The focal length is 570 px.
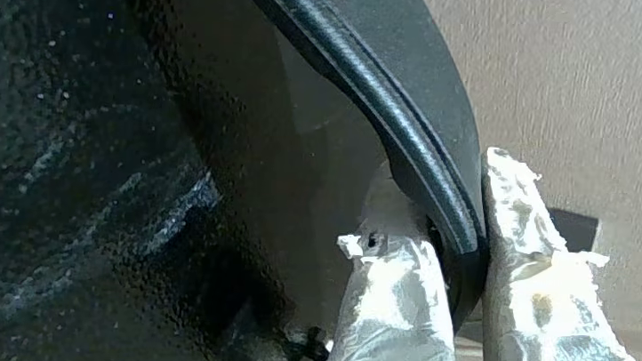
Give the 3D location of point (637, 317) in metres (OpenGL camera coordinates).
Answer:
(0.219, -0.095, -0.366)

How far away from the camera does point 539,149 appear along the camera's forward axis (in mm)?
322

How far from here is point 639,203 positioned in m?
0.310

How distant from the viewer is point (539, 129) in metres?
0.313

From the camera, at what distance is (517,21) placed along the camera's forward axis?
28.0cm

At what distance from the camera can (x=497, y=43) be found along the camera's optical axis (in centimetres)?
29.4

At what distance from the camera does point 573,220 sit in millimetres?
343

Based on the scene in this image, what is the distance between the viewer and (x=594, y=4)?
256 mm

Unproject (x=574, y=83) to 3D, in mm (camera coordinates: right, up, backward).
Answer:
(133, 51, -285)

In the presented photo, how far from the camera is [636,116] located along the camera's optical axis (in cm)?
27.9

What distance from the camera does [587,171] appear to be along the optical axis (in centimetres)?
31.4
